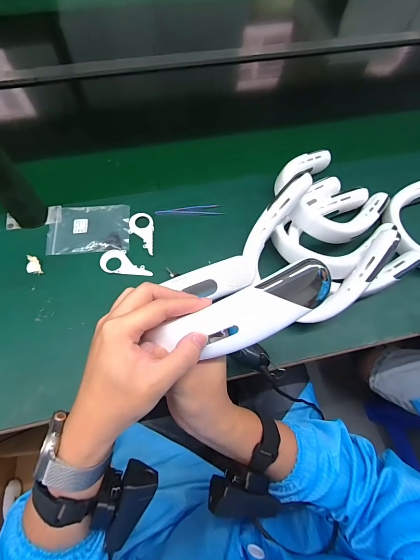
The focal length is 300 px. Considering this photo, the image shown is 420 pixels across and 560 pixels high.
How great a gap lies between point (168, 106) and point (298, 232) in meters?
1.182

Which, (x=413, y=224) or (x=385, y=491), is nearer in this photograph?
(x=385, y=491)

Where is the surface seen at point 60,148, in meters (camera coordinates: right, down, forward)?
(-0.770, -0.681, 1.570)

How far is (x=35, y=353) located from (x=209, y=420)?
344mm

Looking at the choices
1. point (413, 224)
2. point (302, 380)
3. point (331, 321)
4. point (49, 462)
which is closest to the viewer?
point (49, 462)

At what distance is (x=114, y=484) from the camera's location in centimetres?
27.1

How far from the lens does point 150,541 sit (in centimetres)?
49.9

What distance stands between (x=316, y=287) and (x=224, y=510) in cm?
23.9

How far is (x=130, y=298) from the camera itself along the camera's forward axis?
0.907 feet

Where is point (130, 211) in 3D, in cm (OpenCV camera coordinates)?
(-15.6, -13.5, 59.8)

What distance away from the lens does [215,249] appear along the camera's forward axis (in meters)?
0.567

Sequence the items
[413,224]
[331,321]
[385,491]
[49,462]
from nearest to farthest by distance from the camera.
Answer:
[49,462]
[385,491]
[331,321]
[413,224]

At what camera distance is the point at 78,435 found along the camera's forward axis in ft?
0.785

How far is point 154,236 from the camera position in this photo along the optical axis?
1.894 feet

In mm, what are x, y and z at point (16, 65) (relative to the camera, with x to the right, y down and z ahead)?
(-752, -834, 1180)

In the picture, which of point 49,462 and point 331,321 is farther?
point 331,321

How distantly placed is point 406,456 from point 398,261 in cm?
99.7

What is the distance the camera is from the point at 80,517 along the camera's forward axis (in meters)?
0.253

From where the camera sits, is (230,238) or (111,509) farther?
(230,238)

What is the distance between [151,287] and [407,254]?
0.477m

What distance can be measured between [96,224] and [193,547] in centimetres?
52.1

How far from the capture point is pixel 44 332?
495mm

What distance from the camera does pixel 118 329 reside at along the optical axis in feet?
0.790
